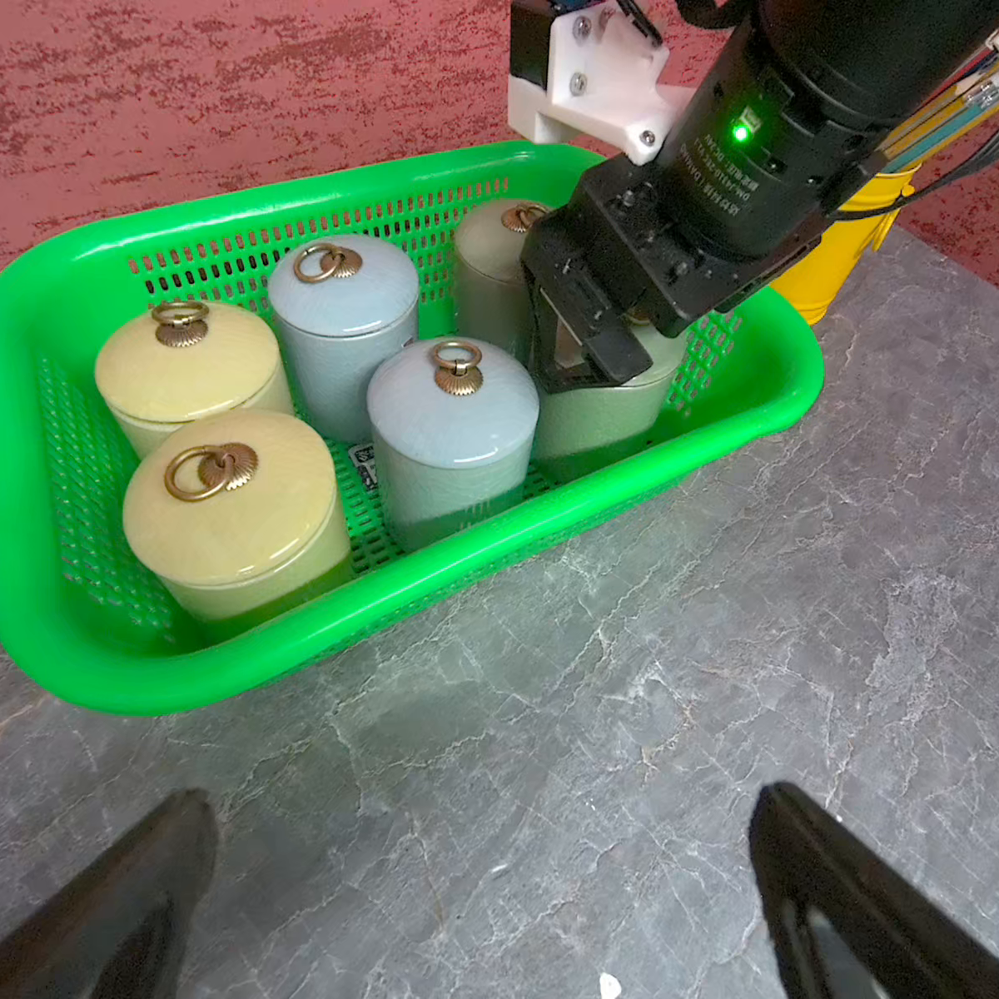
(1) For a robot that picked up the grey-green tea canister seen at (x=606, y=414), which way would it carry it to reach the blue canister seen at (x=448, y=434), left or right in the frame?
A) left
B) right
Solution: A
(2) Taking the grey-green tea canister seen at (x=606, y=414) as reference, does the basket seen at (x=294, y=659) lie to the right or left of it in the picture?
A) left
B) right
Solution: A
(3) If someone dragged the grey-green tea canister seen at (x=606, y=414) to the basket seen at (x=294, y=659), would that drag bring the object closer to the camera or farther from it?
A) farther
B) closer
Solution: B
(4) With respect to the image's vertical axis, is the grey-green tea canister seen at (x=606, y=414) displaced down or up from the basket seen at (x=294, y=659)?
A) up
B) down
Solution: A
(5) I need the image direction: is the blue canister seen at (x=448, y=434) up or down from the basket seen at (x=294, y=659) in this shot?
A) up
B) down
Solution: A
